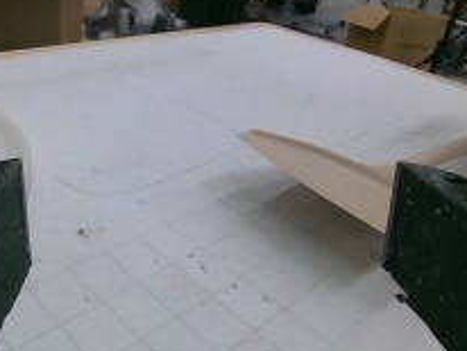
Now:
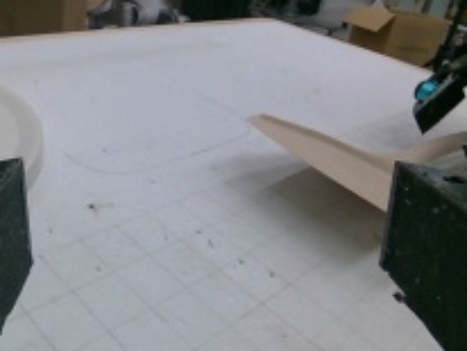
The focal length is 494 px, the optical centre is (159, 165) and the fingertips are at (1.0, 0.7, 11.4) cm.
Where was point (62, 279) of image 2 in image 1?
[49, 312]
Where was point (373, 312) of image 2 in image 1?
[370, 336]
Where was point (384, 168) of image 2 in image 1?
[380, 180]
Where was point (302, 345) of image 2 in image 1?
out of view
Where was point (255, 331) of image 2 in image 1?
out of view
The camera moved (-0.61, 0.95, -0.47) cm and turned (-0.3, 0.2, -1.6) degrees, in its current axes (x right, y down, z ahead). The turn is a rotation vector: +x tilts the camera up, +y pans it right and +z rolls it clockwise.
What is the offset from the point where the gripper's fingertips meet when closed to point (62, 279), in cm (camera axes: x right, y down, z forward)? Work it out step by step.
Same point in image 1: (49, 312)
Lens distortion: small
Corrected for the turn = (49, 312) rotated by (0.3, -0.2, 1.6) degrees = (43, 306)
Disparity in y = 306 - 279 = 27 px
Pixels from centre = 306 - 165 = 141 px
Depth = (focal length × move down - pixels from centre × move ahead) / disparity = (494 × 0.95 - 141 × (-0.47)) / 27 = (469.3 - (-66.27)) / 27 = 535.57 / 27 = 19.8 cm
Right of the camera = (x - centre x) × depth / focal length = (62 - 159) × 19.8 / 494 = -3.9 cm
Down from the camera = (y - centre y) × depth / focal length = (279 - 165) × 19.8 / 494 = 4.6 cm
Offset = (right, down, depth) - fingertips = (-3.9, 4.6, 19.8) - (1.0, 0.7, 11.4) = (-4.9, 3.9, 8.4) cm
Between the fingers? no
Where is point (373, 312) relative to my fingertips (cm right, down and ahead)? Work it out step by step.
Same point in image 1: (370, 336)
Lens distortion: small
Corrected for the turn = (370, 336) rotated by (0.3, -0.2, 1.6) degrees = (363, 339)
Disparity in y = 339 - 312 = 27 px
Pixels from centre = 339 - 165 = 174 px
Depth = (focal length × move down - pixels from centre × move ahead) / disparity = (494 × 0.95 - 174 × (-0.47)) / 27 = (469.3 - (-81.78)) / 27 = 551.08 / 27 = 20.4 cm
Right of the camera = (x - centre x) × depth / focal length = (373 - 159) × 20.4 / 494 = 8.8 cm
Down from the camera = (y - centre y) × depth / focal length = (312 - 165) × 20.4 / 494 = 6.1 cm
Offset = (right, down, depth) - fingertips = (8.8, 6.1, 20.4) - (1.0, 0.7, 11.4) = (7.8, 5.4, 9.0) cm
Between the fingers? no
